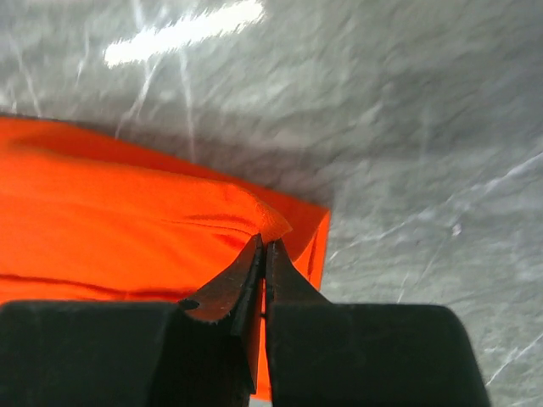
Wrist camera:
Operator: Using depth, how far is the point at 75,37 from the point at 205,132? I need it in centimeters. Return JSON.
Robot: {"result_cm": 8.1}
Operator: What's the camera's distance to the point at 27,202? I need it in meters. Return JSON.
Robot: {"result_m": 0.215}
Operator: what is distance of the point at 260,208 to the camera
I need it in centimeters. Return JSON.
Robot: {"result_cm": 15.6}
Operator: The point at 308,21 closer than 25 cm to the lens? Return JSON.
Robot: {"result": true}
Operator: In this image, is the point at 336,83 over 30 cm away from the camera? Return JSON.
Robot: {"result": false}
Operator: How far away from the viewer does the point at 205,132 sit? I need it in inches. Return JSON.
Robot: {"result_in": 7.3}
